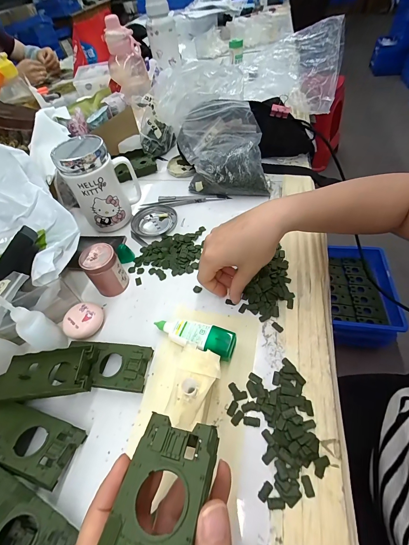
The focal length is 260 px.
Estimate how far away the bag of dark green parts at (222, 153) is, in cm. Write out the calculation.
Opposite edges: (222, 99), (222, 194)
Actual span ≈ 17.2 cm
Span in the image = 194 - 99 = 95 px
Depth = focal length × actual span / span in the image = 260 × 17.2 / 95 = 47.1 cm
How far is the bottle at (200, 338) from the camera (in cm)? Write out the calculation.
Opposite edges: (154, 322), (233, 351)
Actual span ≈ 9.7 cm
Span in the image = √((233 - 154)² + (351 - 322)²) = 84 px
Depth = focal length × actual span / span in the image = 260 × 9.7 / 84 = 30.0 cm
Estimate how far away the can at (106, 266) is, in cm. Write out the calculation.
Opposite edges: (89, 246), (119, 295)
Actual span ≈ 7.8 cm
Span in the image = √((119 - 89)² + (295 - 246)²) = 57 px
Depth = focal length × actual span / span in the image = 260 × 7.8 / 57 = 35.6 cm
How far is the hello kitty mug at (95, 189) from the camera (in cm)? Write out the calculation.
Opposite edges: (74, 137), (127, 224)
Actual span ≈ 16.3 cm
Span in the image = √((127 - 74)² + (224 - 137)²) = 102 px
Depth = focal length × actual span / span in the image = 260 × 16.3 / 102 = 41.5 cm
